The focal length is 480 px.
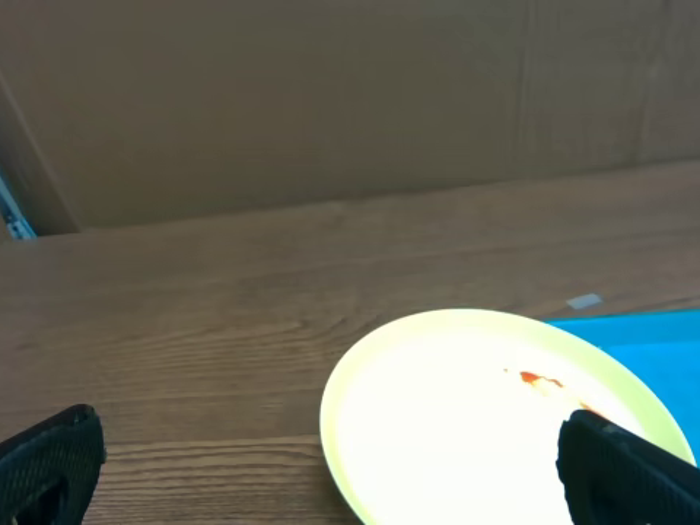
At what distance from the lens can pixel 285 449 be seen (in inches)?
11.44

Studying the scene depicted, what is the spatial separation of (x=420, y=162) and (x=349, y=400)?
0.373 metres

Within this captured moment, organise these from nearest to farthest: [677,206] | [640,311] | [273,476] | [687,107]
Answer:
1. [273,476]
2. [640,311]
3. [677,206]
4. [687,107]

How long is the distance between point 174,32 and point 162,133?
117 millimetres

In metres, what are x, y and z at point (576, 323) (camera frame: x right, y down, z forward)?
(0.163, 0.044, 0.347)

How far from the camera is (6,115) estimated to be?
556mm

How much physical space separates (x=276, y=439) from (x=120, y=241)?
40.9 cm

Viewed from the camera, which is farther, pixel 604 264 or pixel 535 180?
pixel 535 180

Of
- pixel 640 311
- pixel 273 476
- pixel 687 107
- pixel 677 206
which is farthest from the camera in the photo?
pixel 687 107

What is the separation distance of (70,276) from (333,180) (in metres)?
0.329

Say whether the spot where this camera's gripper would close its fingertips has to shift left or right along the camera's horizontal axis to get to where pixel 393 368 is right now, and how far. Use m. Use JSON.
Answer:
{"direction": "right", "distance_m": 0.033}

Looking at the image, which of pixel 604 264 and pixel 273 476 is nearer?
pixel 273 476

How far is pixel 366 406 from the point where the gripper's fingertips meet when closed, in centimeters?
20.1

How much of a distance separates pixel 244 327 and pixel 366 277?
0.399 ft

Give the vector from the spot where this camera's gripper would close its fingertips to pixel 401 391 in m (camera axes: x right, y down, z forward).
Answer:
(0.037, 0.048, 0.209)

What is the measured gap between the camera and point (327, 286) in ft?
1.452

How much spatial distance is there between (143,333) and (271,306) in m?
0.116

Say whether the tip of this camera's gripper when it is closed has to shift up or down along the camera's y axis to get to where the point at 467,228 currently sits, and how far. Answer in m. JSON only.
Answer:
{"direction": "up", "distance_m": 0.070}

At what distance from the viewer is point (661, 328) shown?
33.3 cm

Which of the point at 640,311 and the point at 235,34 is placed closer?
the point at 640,311

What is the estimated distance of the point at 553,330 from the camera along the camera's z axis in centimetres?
31.1

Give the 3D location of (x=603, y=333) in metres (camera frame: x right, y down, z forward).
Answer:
(0.177, 0.050, 0.337)

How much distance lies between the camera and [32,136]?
0.571 meters

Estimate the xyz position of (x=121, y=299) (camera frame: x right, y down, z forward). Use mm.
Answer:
(-231, 38, 469)

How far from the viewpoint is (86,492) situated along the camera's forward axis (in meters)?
0.088

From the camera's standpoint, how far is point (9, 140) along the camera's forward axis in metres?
0.573

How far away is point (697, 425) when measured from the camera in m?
0.270
